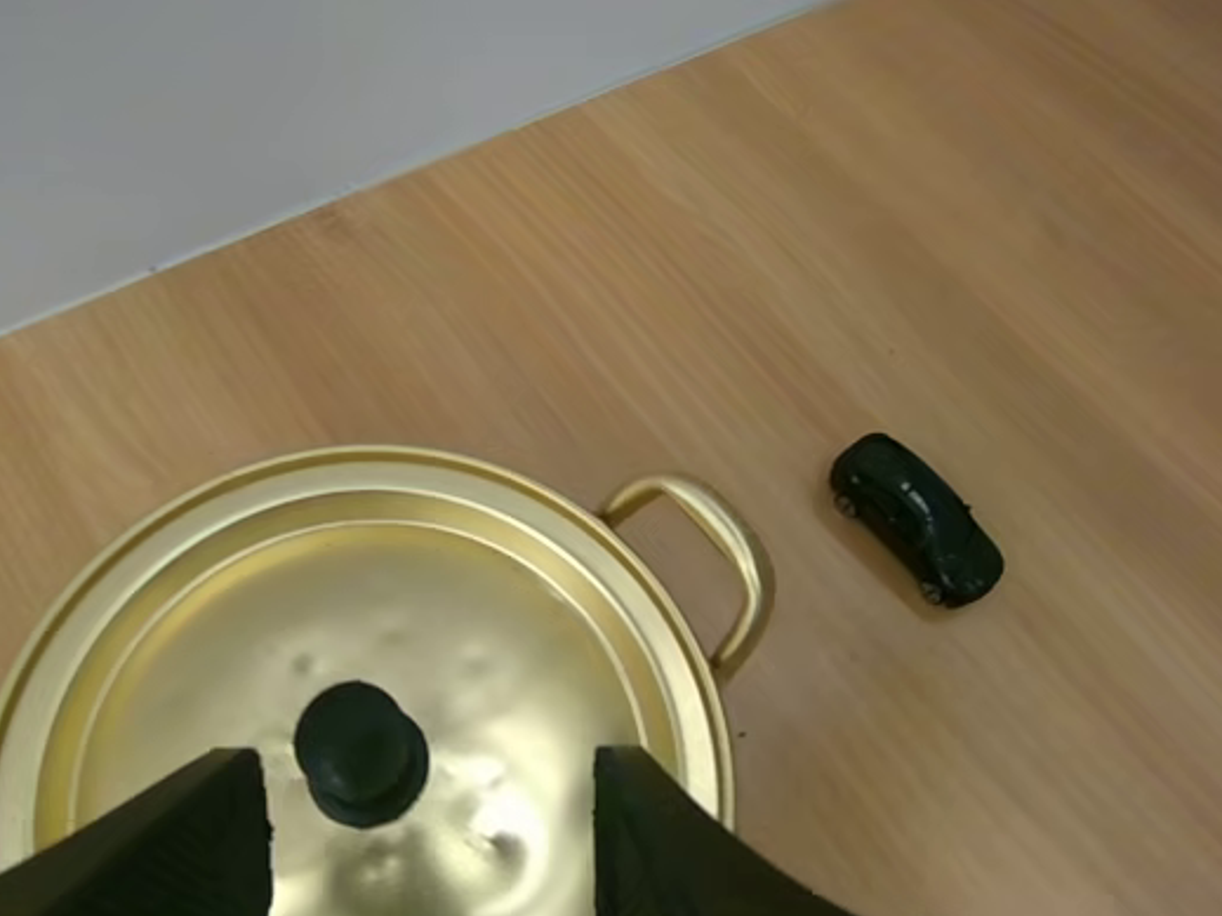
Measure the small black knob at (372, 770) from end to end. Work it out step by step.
Physical size: about 3.2 cm
Opposite edges: (308, 706), (408, 806)
Size in the image = sqrt((408 - 308)^2 + (806 - 706)^2) = 141 px
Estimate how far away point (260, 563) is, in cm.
23.8
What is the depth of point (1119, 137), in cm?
43.6
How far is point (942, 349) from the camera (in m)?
0.371
